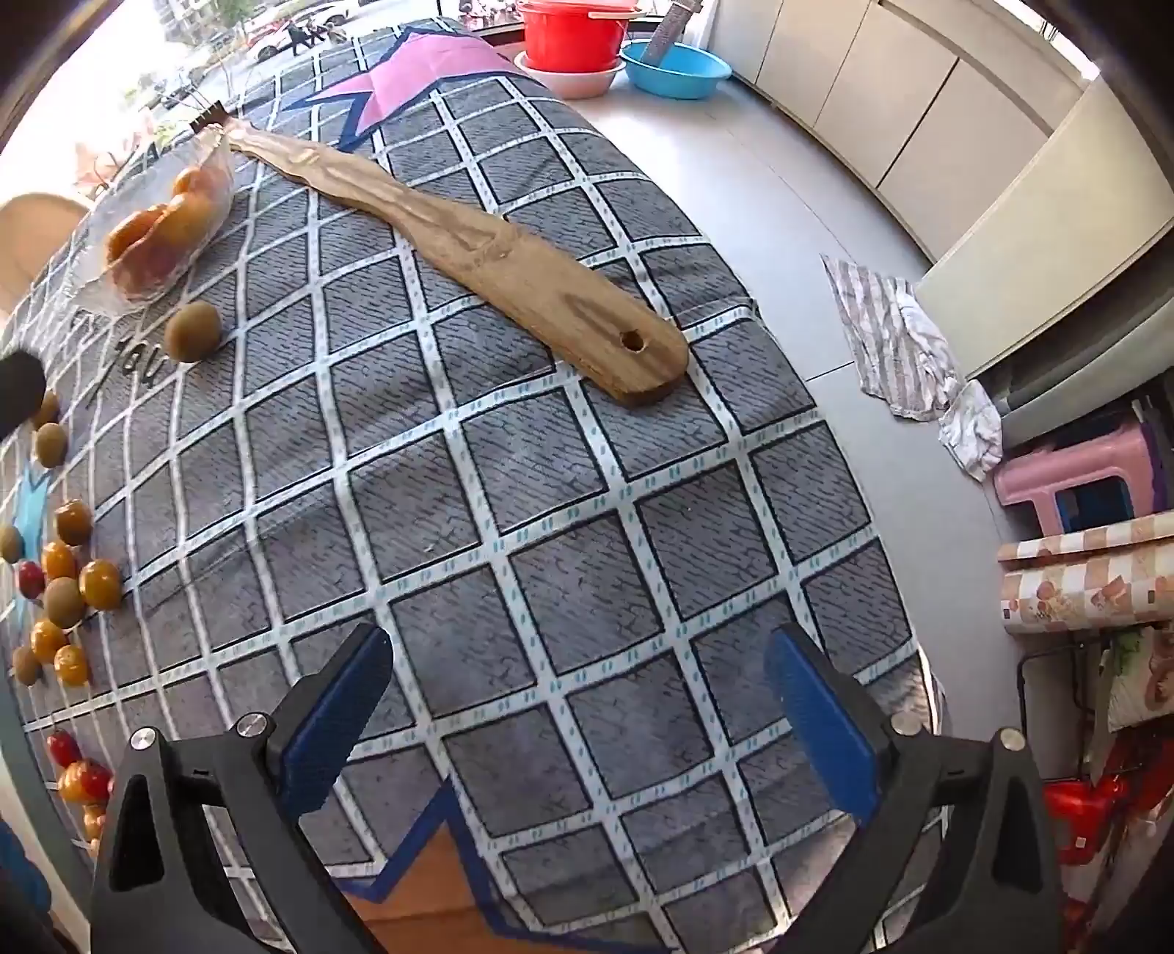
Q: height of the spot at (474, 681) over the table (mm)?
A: 0
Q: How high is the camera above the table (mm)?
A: 107
